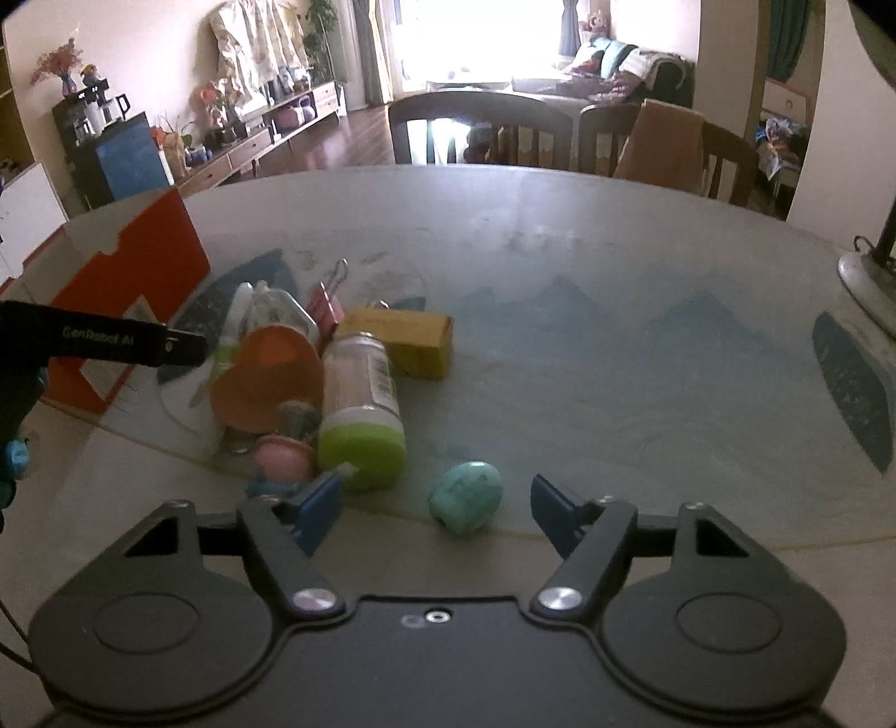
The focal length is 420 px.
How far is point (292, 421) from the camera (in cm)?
22.9
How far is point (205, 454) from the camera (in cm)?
24.3
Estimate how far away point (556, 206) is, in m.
0.42
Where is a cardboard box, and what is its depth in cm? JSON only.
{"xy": [418, 342], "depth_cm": 24.8}
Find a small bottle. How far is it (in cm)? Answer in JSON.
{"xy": [362, 430], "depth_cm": 19.4}
